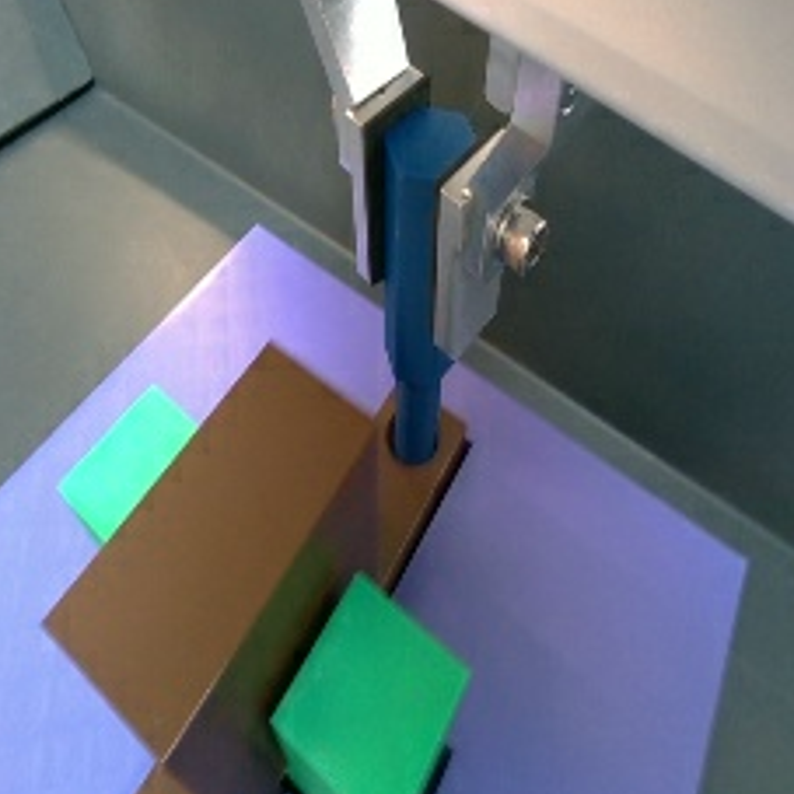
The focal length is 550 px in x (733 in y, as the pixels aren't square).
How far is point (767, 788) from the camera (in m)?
0.205
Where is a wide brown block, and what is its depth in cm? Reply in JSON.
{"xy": [197, 617], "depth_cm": 9.3}
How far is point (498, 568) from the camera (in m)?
0.185
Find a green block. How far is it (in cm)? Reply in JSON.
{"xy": [365, 725], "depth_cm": 11.0}
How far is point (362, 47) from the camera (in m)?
0.120
